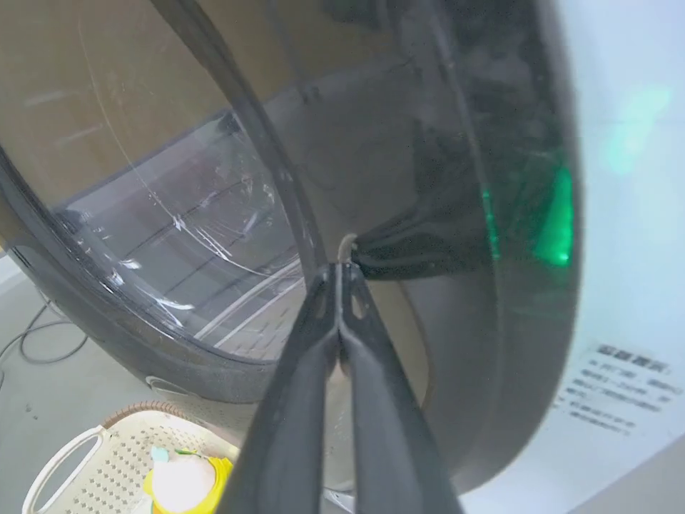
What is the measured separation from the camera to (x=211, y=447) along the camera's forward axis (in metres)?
0.442

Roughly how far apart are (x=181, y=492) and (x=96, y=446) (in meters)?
0.139

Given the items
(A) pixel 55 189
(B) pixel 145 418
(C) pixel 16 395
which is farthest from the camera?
(C) pixel 16 395

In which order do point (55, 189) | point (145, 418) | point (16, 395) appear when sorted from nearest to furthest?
point (55, 189) → point (145, 418) → point (16, 395)

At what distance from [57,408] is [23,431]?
6.1 cm

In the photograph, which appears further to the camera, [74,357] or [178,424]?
[74,357]

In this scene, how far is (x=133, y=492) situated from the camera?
0.493m

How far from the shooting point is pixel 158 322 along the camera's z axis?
0.334m

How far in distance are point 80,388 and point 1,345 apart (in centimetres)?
27.6

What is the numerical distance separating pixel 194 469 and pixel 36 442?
410 mm

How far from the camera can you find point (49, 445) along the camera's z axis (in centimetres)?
57.7

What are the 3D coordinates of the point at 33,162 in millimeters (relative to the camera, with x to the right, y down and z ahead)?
(-272, -83, 292)

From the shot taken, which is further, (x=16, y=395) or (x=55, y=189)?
(x=16, y=395)

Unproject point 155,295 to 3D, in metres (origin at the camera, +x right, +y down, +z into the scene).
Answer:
(-0.186, 0.039, 0.341)

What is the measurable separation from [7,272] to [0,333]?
0.212m

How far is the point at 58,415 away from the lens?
618 millimetres

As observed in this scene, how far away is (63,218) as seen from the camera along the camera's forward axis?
32.6 cm

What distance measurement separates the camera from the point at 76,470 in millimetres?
414

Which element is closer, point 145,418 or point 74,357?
point 145,418

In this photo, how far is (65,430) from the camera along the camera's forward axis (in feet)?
1.961

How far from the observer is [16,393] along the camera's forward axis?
651 millimetres

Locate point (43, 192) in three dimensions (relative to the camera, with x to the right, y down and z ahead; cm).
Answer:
(-27.7, -6.0, 31.0)

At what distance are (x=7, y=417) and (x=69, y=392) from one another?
0.115m
